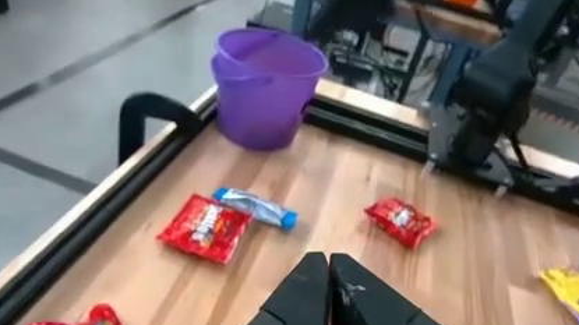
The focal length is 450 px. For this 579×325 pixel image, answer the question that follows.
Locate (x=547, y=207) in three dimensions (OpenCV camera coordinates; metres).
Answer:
(0.375, 0.065, 0.648)

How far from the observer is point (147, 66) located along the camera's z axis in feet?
8.911

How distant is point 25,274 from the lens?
1.140ft

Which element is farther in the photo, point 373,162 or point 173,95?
point 173,95

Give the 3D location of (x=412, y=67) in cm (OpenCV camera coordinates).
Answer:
(78.7, -60.3, 294.3)

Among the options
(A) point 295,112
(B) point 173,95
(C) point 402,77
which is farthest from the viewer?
(C) point 402,77

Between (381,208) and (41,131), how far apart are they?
6.098ft

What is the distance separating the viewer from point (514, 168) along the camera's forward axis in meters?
0.672

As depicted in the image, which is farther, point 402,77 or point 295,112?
point 402,77

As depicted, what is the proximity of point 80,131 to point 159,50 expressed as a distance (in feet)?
3.499

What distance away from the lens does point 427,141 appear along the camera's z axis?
0.698 meters

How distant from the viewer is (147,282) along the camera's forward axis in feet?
1.270

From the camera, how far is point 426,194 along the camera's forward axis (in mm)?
602

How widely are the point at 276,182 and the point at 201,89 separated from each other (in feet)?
7.110

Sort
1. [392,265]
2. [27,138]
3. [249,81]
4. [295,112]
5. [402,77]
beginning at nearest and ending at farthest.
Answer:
[392,265]
[249,81]
[295,112]
[27,138]
[402,77]

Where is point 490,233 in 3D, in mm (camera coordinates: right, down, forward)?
(253, 90, 561)

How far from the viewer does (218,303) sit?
0.385m

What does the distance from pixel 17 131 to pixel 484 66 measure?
76.05 inches

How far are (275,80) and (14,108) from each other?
1.972m

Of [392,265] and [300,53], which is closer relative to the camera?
[392,265]

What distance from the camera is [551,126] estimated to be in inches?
128.95

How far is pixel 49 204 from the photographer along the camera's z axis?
63.18 inches

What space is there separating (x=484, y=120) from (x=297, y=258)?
0.347 metres
